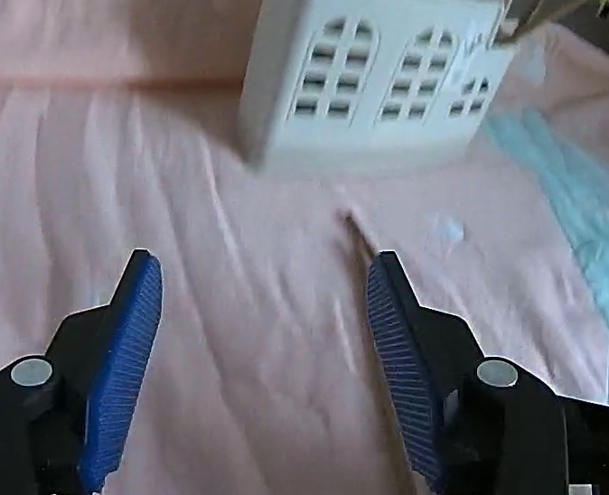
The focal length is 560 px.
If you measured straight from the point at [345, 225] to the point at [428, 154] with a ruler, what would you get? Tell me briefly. Straight line: 105 millimeters.
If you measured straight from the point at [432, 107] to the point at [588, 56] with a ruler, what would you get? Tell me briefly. Straight line: 322 millimeters.
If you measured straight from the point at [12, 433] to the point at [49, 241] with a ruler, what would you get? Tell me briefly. Straight line: 236 millimeters.
